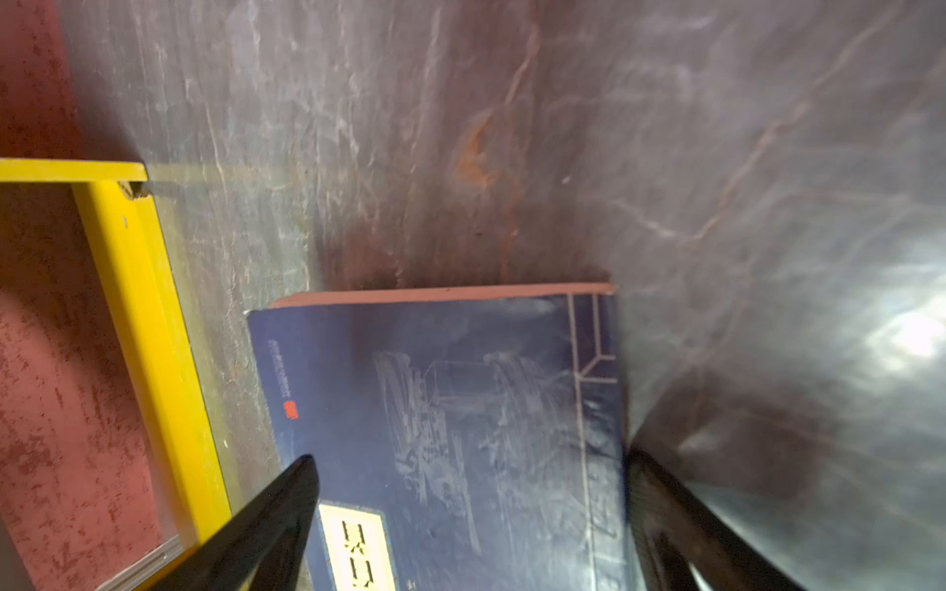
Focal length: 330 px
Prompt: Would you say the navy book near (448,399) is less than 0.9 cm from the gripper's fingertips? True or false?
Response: false

